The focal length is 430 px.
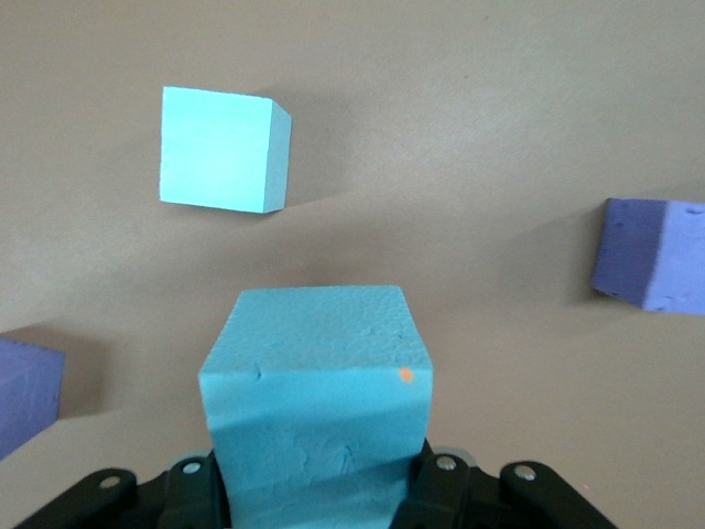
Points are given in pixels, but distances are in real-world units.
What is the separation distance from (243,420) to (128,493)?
0.113ft

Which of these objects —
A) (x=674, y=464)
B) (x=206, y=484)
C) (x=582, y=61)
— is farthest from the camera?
(x=674, y=464)

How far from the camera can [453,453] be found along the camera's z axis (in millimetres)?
119

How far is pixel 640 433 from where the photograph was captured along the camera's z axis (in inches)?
12.00

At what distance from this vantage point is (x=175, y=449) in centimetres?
32.8

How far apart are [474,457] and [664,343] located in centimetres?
15.6

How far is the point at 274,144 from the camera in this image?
0.805 feet

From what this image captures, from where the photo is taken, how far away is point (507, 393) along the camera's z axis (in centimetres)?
30.5

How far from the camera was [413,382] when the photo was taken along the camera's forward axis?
0.353 feet

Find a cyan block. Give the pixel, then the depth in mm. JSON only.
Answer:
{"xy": [313, 387], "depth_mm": 106}

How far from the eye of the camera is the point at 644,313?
29.0cm

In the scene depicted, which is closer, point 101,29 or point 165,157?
point 165,157

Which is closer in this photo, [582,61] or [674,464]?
[582,61]

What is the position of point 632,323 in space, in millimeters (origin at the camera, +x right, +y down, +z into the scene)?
(192, 39, 292)

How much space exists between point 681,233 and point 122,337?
36.6cm

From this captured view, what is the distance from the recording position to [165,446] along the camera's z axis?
1.079 feet

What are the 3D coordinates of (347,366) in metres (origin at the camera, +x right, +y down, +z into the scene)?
(-0.002, 0.025, 0.107)

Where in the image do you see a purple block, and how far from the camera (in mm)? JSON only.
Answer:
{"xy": [23, 396], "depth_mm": 289}
